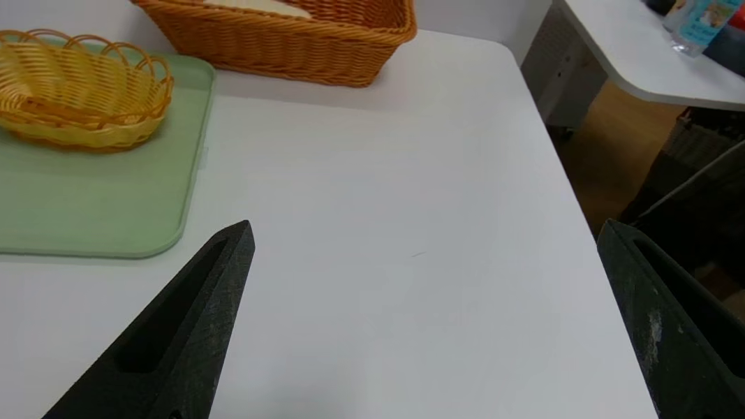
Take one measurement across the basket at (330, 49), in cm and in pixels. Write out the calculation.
True size ~ 24.3 cm
Opposite edges: (172, 43), (401, 43)
Size in pixels = 401 - 172 = 229 px
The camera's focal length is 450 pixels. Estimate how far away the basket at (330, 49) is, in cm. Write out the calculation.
Depth = focal length * true size / size in pixels = 450 * 24.3 / 229 = 47.8 cm
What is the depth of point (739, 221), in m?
1.277
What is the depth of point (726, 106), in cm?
72.4
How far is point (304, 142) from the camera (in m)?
0.470
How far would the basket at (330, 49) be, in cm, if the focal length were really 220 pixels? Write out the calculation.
Depth = focal length * true size / size in pixels = 220 * 24.3 / 229 = 23.3 cm
